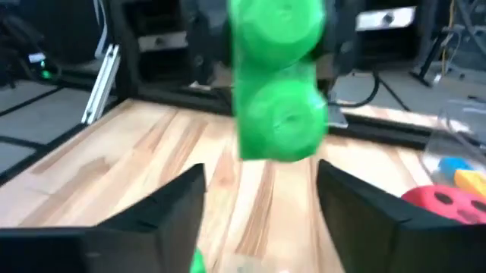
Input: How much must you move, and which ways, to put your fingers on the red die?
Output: 18.1 cm to the right, 8.4 cm down, 9.8 cm forward
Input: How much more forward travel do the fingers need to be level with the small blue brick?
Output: 23.1 cm
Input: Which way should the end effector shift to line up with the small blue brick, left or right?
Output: right
